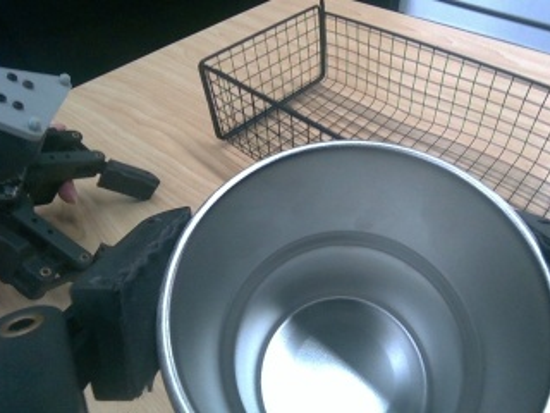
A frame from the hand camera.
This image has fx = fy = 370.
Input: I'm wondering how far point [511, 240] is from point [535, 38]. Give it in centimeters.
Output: The distance is about 198.0 cm.
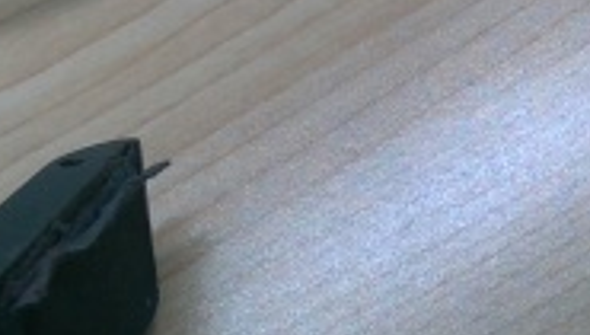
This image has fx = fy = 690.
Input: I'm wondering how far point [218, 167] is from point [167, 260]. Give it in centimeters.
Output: The distance is about 1.7 cm.
